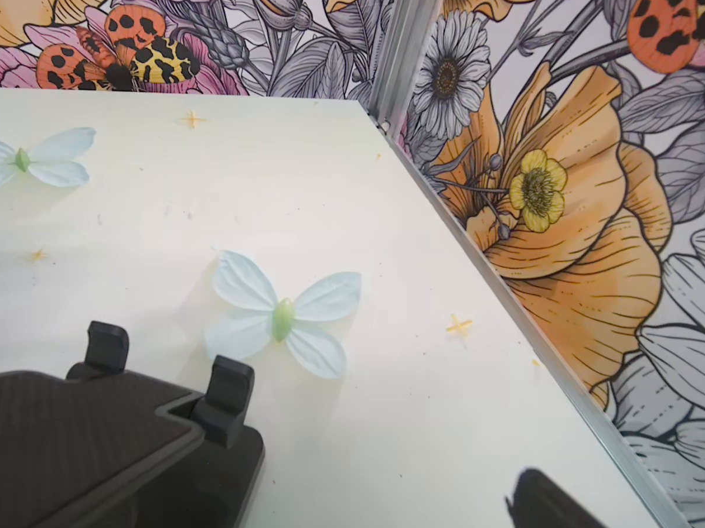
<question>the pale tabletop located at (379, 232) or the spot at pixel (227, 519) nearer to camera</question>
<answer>The spot at pixel (227, 519).</answer>
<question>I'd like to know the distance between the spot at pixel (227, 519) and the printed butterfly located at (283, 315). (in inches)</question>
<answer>4.4 in.</answer>
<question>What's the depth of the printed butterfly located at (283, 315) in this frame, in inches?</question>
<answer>10.1 in.</answer>
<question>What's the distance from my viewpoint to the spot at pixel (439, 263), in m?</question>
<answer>0.331 m.</answer>
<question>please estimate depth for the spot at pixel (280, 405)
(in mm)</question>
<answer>217 mm.</answer>
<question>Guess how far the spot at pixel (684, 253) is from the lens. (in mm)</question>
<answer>261 mm.</answer>
